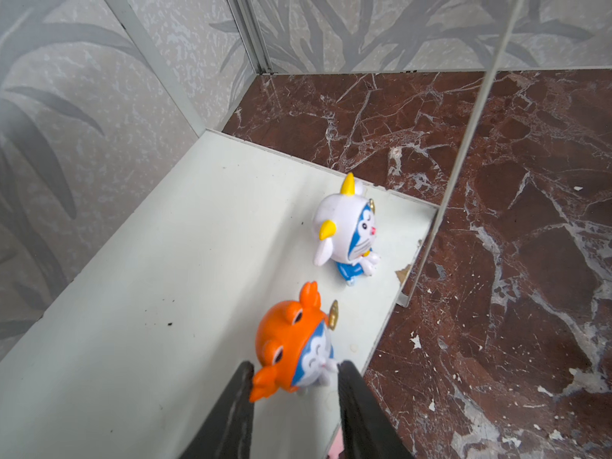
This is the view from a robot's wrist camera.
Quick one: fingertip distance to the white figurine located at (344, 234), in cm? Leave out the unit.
5.3

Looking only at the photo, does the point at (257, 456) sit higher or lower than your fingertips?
lower

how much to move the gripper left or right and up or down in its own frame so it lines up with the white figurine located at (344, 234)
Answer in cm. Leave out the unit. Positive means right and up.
(2.0, 4.0)

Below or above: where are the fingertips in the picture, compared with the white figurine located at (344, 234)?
below

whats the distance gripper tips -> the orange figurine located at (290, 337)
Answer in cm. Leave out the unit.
1.9

